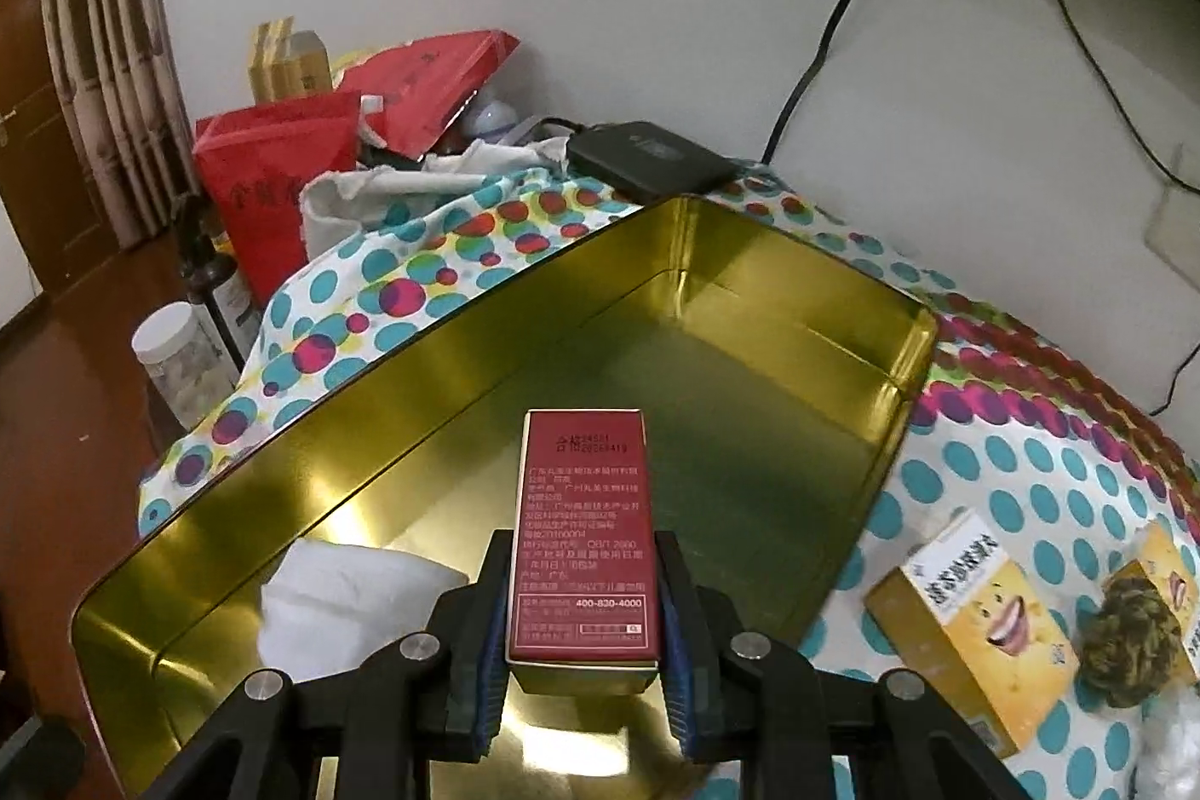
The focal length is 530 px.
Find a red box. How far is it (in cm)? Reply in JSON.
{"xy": [585, 594], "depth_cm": 9.6}
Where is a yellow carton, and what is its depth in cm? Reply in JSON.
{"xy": [964, 617], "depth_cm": 13.3}
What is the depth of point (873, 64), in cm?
27.5
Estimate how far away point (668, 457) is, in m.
0.216
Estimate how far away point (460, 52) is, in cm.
43.4
